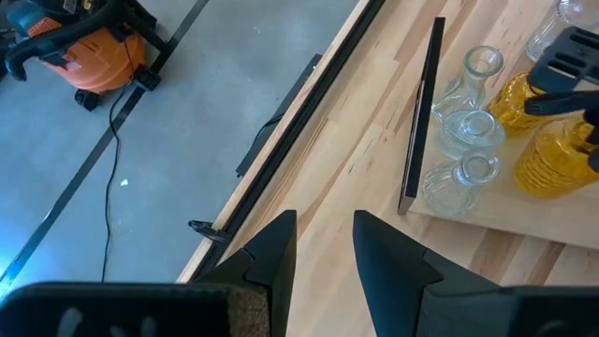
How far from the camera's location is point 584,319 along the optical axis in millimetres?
36

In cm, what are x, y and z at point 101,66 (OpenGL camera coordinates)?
(-100.2, 52.3, -150.3)

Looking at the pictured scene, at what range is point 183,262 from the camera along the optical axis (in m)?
1.446

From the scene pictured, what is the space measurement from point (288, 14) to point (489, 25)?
135.4 cm

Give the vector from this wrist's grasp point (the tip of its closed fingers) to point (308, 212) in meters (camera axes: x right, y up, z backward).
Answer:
(0.001, -0.048, -0.381)

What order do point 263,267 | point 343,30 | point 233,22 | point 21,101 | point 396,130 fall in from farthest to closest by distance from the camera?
point 21,101, point 233,22, point 343,30, point 396,130, point 263,267

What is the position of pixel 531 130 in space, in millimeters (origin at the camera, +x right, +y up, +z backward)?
(308, 54, -402)

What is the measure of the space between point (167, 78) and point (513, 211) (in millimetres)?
1802

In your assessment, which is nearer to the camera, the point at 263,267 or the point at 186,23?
the point at 263,267

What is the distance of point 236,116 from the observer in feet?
5.140

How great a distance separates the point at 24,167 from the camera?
182.0cm

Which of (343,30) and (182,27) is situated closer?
(343,30)

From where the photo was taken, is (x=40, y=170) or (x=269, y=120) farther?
(x=40, y=170)

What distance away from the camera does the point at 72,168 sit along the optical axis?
1.733m

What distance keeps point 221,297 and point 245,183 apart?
19.22 inches

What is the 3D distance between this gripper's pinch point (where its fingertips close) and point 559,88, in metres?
0.250

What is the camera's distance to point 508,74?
1.547 feet

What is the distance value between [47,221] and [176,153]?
861 millimetres

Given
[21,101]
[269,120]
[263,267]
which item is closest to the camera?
[263,267]

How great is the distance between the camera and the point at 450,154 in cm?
41.0

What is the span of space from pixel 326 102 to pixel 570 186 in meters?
0.350

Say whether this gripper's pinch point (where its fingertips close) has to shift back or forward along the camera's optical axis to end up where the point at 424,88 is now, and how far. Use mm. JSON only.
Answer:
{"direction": "forward", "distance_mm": 205}

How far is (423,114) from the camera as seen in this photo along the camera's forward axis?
12.16 inches

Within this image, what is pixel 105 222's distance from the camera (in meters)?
1.599

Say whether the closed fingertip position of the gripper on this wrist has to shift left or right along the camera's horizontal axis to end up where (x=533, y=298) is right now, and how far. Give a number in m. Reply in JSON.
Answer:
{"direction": "right", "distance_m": 0.017}

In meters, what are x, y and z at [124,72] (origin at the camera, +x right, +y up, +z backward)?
(-0.941, 0.523, -1.592)

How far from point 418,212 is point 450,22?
34.1cm
